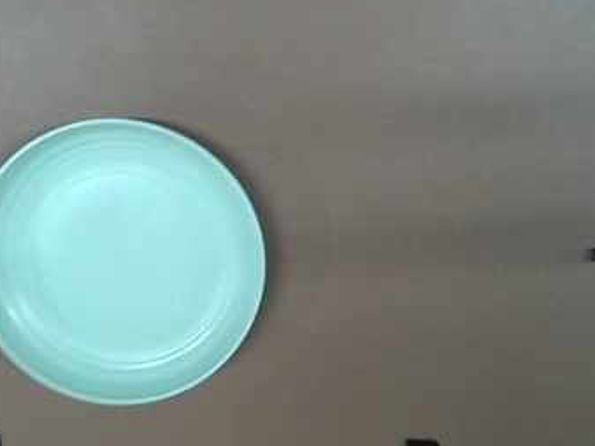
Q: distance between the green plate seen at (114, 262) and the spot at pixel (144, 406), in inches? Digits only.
4.5
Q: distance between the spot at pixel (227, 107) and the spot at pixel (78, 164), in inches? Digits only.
4.3
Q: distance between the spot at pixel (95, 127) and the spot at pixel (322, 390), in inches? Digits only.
10.0
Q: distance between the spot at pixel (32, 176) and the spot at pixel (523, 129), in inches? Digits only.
13.4
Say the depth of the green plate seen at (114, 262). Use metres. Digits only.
0.473
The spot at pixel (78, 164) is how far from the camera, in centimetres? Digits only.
45.4
